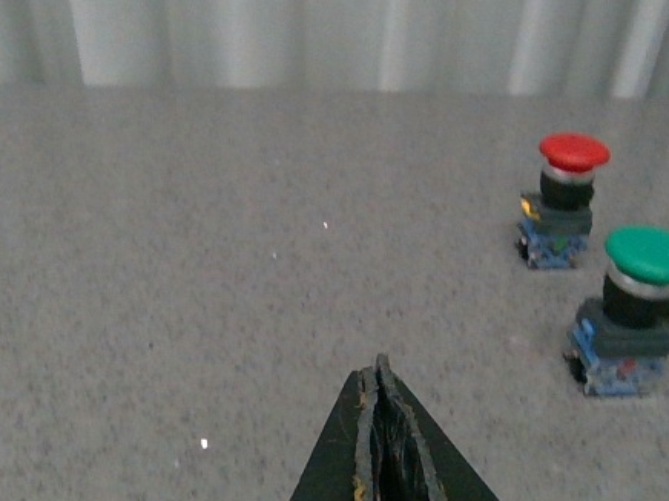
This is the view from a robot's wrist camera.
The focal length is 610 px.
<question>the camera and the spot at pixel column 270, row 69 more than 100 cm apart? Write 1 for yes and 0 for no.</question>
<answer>0</answer>
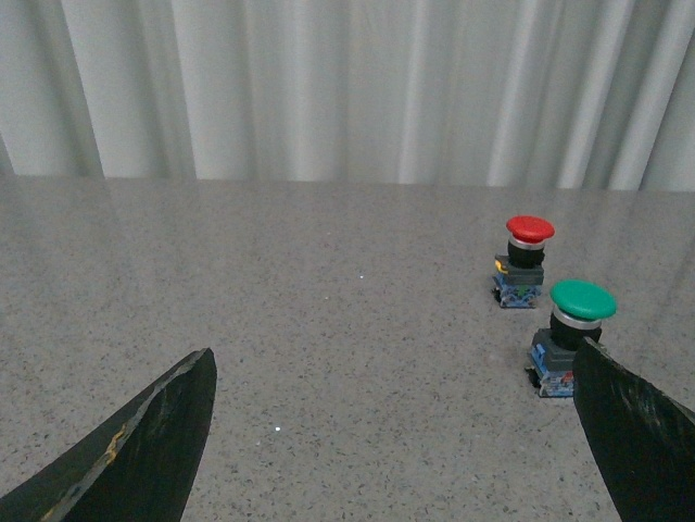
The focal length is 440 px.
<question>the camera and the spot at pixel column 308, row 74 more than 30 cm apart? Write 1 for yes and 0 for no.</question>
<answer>1</answer>
